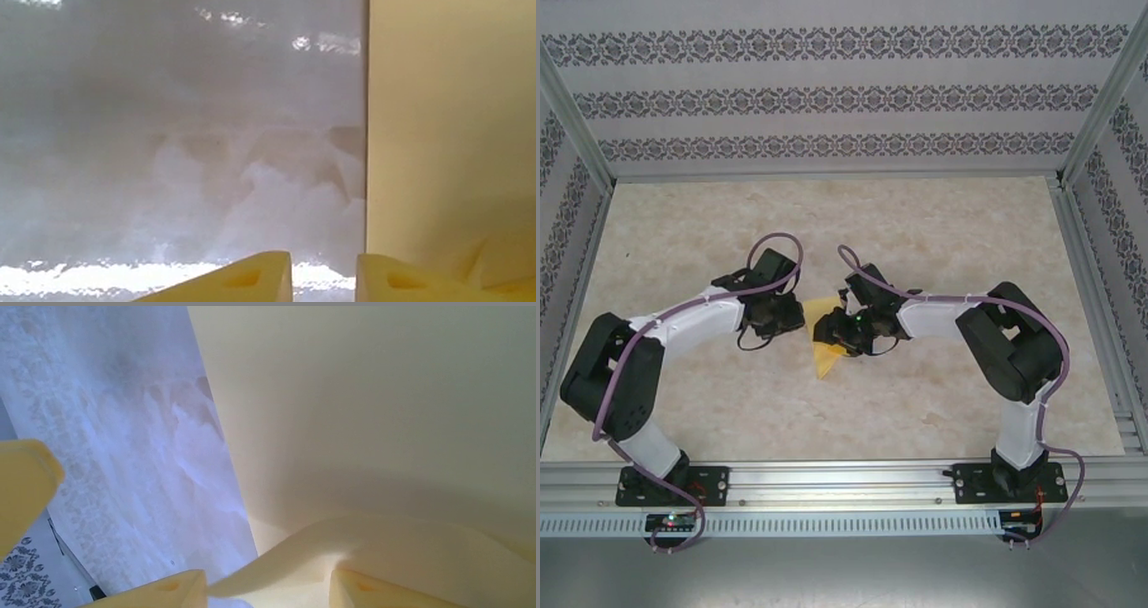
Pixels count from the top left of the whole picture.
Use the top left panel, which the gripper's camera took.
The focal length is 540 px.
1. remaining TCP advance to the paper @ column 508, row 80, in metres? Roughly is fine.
It's 0.07 metres.
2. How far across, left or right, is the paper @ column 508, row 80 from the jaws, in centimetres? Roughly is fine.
From here, 5 centimetres right.
